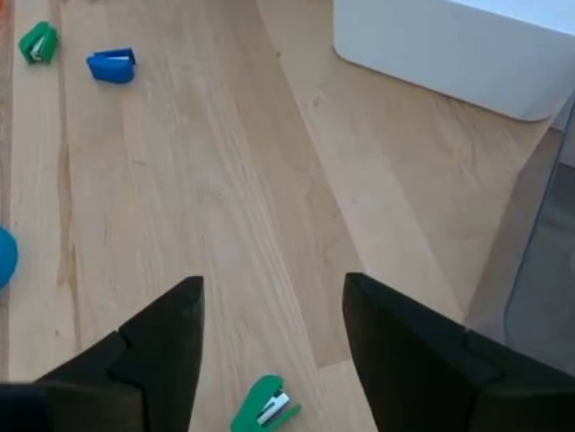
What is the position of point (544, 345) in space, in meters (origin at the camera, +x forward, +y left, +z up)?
(0.276, -0.147, -0.075)

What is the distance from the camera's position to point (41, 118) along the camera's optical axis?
1.151 feet

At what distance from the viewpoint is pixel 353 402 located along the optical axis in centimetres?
25.9

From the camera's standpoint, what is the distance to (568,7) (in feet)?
1.193

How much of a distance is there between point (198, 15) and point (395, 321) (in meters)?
0.406

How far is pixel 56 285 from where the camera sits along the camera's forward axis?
0.930 ft

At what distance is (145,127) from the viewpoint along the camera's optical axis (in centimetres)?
34.8

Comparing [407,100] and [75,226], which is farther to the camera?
[407,100]

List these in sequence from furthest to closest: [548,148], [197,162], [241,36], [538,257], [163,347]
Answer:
[241,36] > [197,162] > [538,257] > [548,148] > [163,347]

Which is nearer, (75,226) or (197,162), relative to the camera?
(75,226)

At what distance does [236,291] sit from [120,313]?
0.077 m

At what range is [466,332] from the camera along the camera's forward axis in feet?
0.253

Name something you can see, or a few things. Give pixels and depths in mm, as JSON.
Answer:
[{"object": "small green stapler", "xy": [261, 408], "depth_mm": 241}]

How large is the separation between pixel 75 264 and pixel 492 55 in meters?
0.318

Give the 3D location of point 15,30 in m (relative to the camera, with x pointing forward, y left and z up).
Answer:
(0.402, 0.267, 0.182)

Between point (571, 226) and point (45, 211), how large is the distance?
1.196ft

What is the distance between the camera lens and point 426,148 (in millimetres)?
344

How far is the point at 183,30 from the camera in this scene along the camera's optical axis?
0.403 metres
